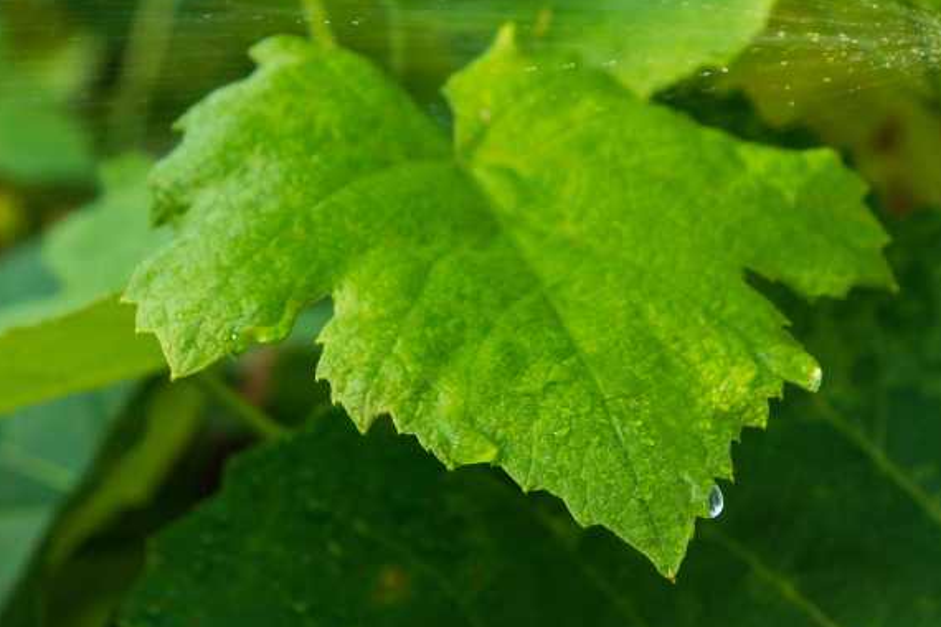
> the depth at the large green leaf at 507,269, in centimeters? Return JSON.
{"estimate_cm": 29}
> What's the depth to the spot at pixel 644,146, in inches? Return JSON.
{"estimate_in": 12}
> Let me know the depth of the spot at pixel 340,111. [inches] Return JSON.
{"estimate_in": 12}
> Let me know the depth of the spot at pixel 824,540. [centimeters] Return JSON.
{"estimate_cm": 33}
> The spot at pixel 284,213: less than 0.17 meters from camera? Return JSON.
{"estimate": false}
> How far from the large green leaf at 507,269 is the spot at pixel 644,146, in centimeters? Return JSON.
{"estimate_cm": 3}
